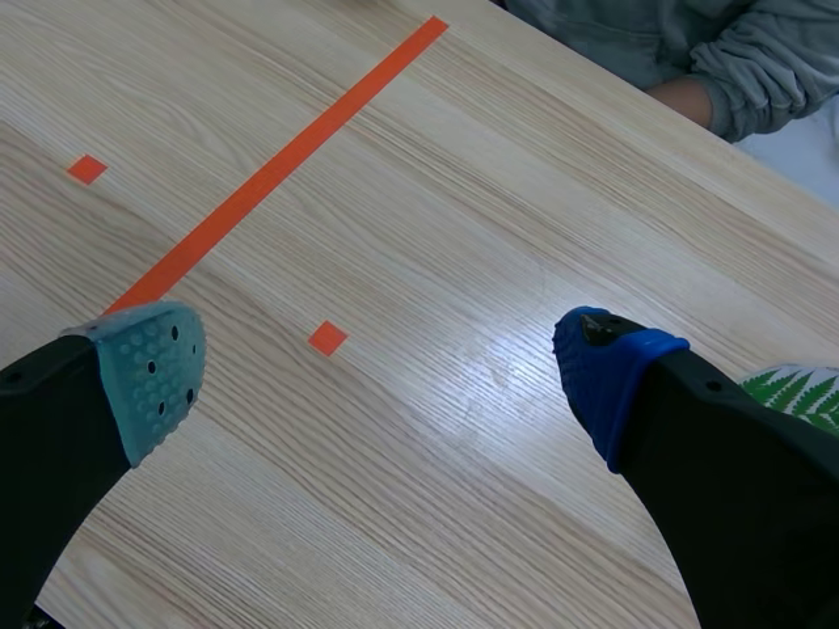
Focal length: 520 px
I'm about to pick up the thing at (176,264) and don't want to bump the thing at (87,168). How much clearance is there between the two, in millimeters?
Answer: 82 millimetres
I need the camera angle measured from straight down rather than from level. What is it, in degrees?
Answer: 25 degrees
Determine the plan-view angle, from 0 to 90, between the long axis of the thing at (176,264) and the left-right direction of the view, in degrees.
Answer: 56 degrees
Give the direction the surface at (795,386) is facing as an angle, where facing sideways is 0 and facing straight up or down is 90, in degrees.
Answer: 21 degrees
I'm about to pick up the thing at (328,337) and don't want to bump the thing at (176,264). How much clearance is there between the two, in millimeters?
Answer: 97 millimetres
